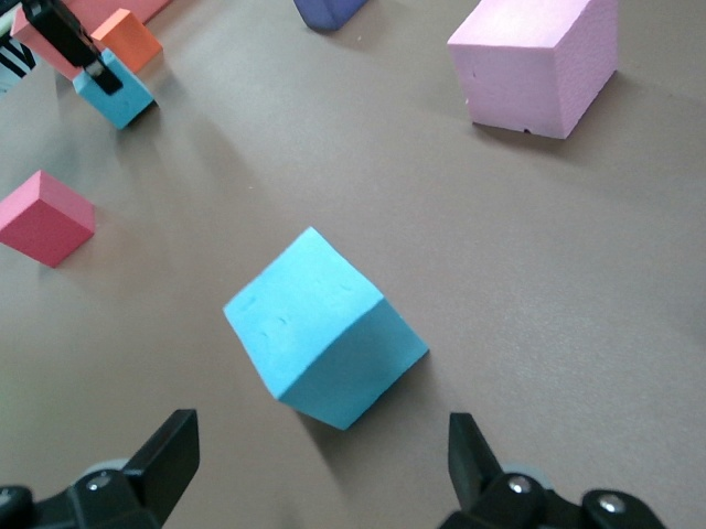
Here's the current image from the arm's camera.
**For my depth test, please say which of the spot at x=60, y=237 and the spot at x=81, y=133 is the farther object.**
the spot at x=81, y=133

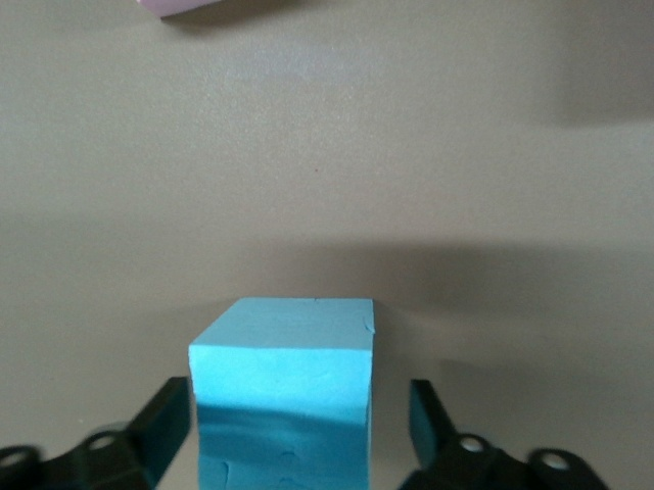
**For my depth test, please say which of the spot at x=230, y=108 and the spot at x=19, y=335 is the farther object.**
the spot at x=19, y=335

